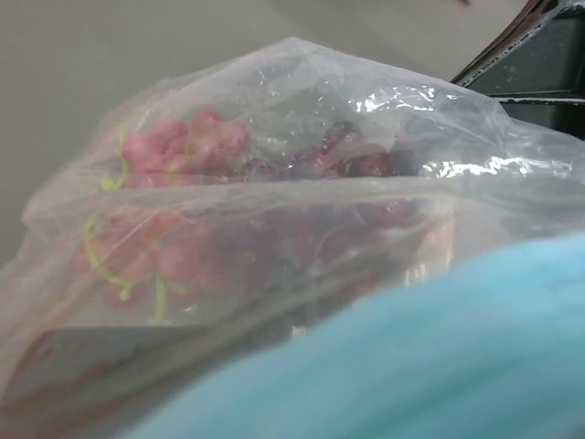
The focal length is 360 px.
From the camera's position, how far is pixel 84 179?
0.728 ft

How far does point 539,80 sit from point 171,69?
237 mm

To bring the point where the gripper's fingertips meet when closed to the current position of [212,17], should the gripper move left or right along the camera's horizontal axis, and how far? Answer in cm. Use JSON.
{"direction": "left", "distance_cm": 7.2}

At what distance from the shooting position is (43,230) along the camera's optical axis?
211 millimetres

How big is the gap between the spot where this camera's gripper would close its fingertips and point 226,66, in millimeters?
200

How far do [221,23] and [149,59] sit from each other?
7.2 cm

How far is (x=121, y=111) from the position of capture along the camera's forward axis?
0.799 ft

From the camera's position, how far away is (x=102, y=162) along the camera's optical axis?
227 mm

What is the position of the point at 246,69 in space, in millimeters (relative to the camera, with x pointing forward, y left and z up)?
(283, 41, 120)

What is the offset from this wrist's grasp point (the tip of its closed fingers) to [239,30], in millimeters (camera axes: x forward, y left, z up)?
(150, 49, 179)

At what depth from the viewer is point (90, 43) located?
0.835 ft

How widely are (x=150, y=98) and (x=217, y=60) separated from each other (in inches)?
2.49

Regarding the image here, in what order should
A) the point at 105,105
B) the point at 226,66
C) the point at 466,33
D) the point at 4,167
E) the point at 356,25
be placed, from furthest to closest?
1. the point at 466,33
2. the point at 356,25
3. the point at 226,66
4. the point at 105,105
5. the point at 4,167

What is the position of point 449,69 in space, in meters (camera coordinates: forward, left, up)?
(0.361, -0.155, 0.154)

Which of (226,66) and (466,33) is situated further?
(466,33)

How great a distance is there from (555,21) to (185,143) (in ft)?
0.692

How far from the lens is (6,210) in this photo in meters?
0.203

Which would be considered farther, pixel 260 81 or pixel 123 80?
pixel 260 81

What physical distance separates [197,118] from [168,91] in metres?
0.032

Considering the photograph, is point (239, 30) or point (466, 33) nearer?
point (239, 30)

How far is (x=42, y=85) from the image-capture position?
0.767ft

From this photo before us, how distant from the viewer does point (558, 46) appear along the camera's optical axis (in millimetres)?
161

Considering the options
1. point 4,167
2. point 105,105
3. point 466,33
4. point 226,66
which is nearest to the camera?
point 4,167

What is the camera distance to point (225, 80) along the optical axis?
27.5cm

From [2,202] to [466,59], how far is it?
42.0 cm

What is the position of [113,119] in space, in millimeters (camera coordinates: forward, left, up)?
(240, 124, 68)
